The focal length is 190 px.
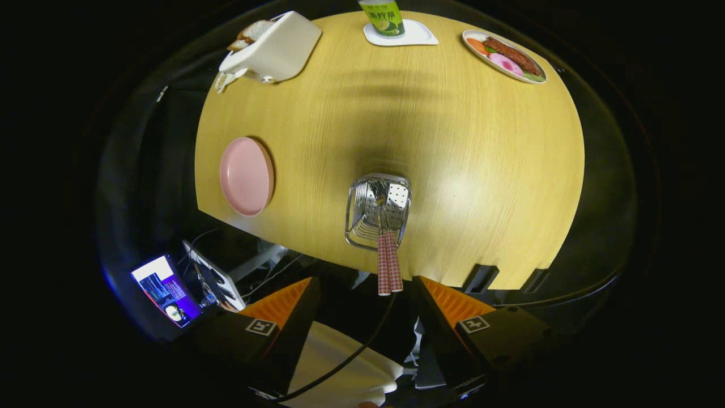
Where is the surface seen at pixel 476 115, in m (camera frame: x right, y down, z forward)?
(0.180, -0.180, 0.226)

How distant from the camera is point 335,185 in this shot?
0.323m

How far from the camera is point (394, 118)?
266 mm

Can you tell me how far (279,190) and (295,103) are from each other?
0.691 feet

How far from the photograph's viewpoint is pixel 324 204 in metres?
0.338

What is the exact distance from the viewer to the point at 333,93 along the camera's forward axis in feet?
0.898

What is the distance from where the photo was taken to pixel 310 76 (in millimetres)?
270

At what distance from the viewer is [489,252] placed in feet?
0.907

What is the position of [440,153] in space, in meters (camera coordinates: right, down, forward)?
(0.115, -0.105, 0.263)

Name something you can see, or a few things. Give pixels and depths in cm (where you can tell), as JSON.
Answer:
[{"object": "pink plate", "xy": [246, 175], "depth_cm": 36.6}, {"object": "wooden desk", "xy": [452, 147], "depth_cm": 25.5}, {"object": "lit screen", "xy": [165, 290]}, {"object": "white toaster", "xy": [274, 47]}, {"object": "wire cutlery holder", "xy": [379, 211]}, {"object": "green carton", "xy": [383, 16]}]

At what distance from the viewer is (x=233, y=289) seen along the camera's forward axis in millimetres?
682

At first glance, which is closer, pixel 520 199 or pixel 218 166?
pixel 520 199

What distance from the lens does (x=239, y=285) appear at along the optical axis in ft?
3.454

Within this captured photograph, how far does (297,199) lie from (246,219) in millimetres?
197

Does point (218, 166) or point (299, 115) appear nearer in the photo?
point (299, 115)

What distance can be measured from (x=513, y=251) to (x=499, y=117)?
280mm

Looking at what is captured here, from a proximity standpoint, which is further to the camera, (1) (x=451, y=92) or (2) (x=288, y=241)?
(2) (x=288, y=241)

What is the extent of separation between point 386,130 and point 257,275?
1588mm
